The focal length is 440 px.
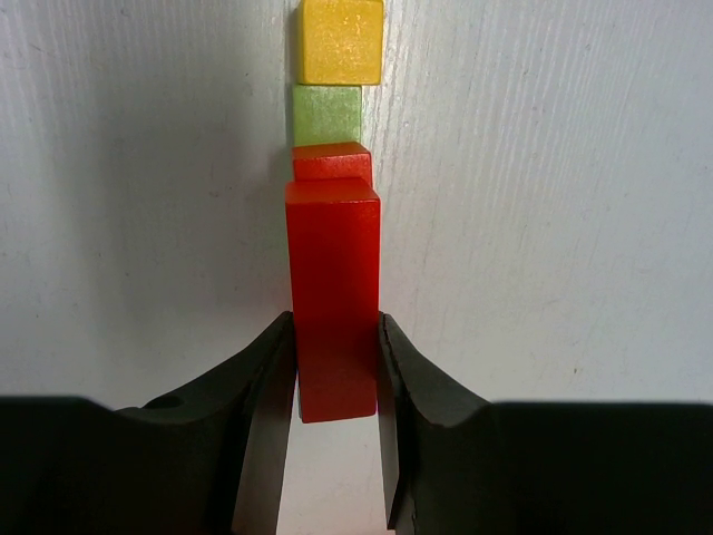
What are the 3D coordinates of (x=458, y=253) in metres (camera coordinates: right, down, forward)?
(0.047, -0.009, 0.201)

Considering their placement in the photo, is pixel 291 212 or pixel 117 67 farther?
pixel 117 67

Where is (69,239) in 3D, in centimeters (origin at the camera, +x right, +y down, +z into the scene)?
(-11.1, -1.4, 16.6)

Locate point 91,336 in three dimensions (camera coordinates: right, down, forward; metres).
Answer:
(-0.113, 0.026, 0.184)

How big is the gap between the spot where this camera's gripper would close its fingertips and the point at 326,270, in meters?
0.032

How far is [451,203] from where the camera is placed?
0.190m

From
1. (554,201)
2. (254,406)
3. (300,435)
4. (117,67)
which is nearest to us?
(254,406)

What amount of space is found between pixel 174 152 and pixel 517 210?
5.74 inches

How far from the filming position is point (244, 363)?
0.098 m

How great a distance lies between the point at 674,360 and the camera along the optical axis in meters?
0.257

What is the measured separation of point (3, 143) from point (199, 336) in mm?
100

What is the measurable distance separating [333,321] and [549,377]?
0.168 meters

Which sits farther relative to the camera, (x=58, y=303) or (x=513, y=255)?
(x=513, y=255)

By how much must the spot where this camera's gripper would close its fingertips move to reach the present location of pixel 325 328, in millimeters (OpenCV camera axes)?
(-3, 0, -19)

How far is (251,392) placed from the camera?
0.274ft

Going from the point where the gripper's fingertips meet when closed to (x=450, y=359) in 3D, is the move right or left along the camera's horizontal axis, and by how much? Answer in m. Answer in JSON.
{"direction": "right", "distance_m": 0.055}

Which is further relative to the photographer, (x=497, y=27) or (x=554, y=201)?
(x=554, y=201)

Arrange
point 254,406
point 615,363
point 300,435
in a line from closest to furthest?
point 254,406 < point 300,435 < point 615,363

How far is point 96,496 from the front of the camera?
3.9 cm

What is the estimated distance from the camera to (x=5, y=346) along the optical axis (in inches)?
7.05

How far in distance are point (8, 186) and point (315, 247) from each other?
0.401 ft

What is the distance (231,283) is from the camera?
0.186 m

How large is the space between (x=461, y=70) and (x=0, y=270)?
0.194m

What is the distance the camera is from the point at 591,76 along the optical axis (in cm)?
17.8

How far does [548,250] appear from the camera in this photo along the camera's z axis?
0.209 metres

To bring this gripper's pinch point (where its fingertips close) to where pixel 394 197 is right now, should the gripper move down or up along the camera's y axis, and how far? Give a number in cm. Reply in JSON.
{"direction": "up", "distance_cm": 4.9}

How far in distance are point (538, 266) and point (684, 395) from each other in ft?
0.509
